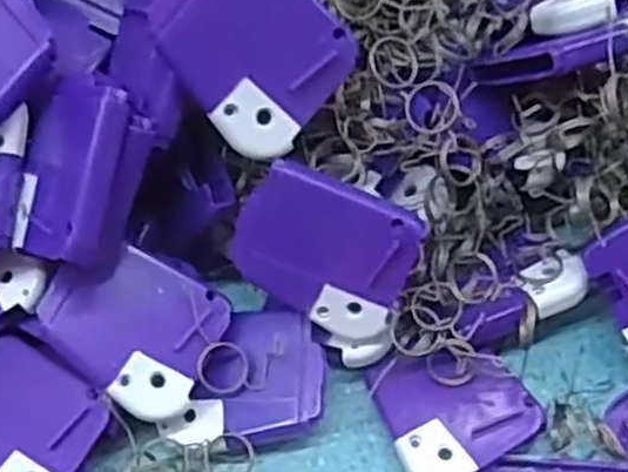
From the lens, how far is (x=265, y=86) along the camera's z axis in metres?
0.29

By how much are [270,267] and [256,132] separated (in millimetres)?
48

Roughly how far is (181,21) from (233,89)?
1.03 inches

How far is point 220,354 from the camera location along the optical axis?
0.32 meters

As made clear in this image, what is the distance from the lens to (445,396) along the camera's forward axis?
12.46 inches

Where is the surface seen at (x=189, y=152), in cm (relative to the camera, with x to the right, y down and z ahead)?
(-4.5, -3.0, 31.7)

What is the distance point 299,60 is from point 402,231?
0.215ft

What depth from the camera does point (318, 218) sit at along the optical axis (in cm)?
29.9

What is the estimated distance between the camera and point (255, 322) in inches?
12.65

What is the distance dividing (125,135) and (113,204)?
2.3cm

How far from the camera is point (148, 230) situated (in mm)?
333

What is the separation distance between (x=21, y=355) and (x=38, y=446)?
3.7 cm

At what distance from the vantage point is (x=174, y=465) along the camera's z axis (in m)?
0.30

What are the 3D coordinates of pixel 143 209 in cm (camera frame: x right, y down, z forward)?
(-6.5, -1.0, 33.2)

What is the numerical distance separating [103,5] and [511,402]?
21.5 centimetres

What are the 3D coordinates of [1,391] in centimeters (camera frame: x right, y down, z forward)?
(-11.5, 5.7, 31.4)

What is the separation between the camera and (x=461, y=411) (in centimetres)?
31.3

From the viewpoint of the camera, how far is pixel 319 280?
307 mm
